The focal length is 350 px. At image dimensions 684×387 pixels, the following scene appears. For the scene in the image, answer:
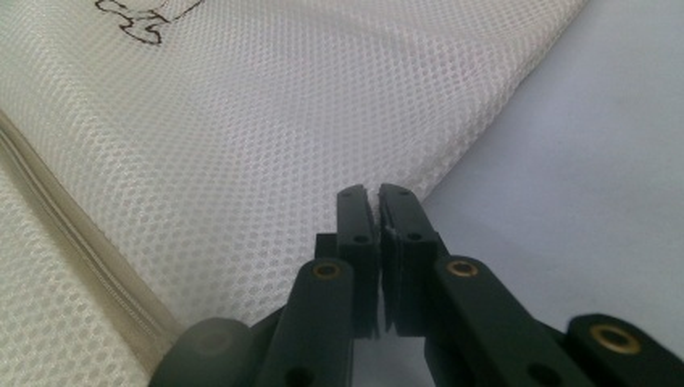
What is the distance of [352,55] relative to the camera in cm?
18.7

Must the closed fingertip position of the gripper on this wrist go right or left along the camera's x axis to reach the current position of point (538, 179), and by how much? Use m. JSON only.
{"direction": "right", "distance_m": 0.062}

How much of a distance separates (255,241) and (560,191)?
106mm

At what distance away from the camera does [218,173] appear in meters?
0.142

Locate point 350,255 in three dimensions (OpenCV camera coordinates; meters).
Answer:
(0.002, 0.014, 0.077)

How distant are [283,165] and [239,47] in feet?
0.333

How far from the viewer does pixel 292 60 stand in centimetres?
19.4

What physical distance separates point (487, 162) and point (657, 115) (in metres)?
0.073

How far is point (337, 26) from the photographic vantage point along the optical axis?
0.645 feet

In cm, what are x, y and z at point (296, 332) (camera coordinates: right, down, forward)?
(-0.7, 2.1, 5.3)

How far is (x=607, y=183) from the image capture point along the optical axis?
0.122 meters

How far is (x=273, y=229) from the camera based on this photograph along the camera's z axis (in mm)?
117

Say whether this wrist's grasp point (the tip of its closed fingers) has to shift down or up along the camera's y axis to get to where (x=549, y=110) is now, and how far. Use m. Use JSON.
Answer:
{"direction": "up", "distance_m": 0.041}

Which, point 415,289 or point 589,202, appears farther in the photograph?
point 589,202

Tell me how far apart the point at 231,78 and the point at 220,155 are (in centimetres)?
5.9

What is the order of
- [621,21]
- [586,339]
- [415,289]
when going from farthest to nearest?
[621,21] > [415,289] > [586,339]

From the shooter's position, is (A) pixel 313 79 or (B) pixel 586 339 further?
(A) pixel 313 79

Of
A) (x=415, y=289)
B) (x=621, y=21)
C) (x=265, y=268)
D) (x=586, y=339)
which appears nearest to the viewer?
(x=586, y=339)

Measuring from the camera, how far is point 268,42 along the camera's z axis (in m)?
0.204

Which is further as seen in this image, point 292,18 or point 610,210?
point 292,18

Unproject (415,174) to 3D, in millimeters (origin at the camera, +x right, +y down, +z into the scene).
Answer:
(24, -6, 116)

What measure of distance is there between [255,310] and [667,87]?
17.9 centimetres

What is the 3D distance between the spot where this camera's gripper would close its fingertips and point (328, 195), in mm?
20

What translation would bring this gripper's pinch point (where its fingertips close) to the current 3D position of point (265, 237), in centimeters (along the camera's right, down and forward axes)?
(-3.3, 0.8, 0.1)

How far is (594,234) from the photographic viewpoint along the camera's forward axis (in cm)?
11.2

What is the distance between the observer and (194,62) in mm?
202

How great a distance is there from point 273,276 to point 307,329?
4.9 centimetres
